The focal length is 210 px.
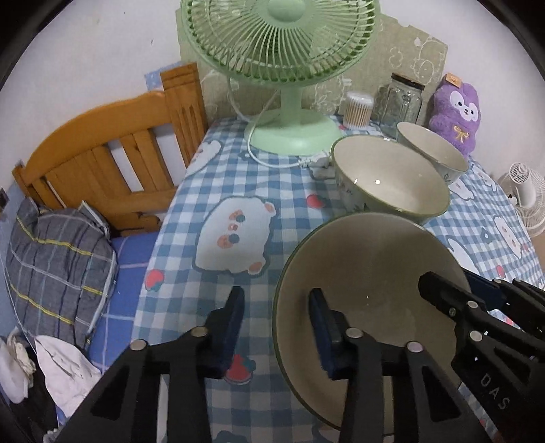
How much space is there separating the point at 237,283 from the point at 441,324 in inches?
6.39

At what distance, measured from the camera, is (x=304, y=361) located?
0.09 m

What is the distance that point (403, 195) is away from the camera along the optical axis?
7.97 inches

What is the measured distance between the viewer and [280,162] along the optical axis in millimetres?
278

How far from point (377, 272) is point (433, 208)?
97 mm

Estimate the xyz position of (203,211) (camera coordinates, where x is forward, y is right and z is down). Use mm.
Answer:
(223, -79, -30)

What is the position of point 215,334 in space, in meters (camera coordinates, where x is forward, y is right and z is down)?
(0.076, -0.024, 0.039)

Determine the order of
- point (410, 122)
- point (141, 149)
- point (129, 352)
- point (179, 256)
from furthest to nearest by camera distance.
1. point (141, 149)
2. point (410, 122)
3. point (179, 256)
4. point (129, 352)

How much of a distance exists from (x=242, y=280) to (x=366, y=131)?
0.37m

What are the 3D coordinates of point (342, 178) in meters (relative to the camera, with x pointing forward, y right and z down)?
(0.155, 0.054, -0.047)

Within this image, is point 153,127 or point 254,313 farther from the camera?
point 153,127

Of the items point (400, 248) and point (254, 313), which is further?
point (254, 313)

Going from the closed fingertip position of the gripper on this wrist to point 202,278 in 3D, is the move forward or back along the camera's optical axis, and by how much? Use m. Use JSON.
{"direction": "forward", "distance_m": 0.043}

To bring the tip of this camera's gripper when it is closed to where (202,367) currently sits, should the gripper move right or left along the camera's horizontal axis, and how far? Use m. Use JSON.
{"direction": "left", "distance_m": 0.025}

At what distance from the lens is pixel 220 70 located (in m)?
0.18

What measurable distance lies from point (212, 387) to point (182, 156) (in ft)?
1.54

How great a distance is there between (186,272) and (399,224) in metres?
0.18

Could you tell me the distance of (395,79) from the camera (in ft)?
0.85

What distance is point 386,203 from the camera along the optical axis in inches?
5.29

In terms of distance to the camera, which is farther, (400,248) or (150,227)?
(150,227)

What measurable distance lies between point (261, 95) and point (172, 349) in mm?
452

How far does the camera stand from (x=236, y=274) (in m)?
0.18

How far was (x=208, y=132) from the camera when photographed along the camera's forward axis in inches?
13.94

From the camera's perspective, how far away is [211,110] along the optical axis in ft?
1.25

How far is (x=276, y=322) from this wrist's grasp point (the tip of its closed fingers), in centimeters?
4.8

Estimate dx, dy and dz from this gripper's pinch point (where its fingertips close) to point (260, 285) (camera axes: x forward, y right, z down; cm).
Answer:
(4.1, -1.2, 0.4)

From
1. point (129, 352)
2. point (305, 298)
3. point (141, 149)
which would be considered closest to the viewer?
point (129, 352)
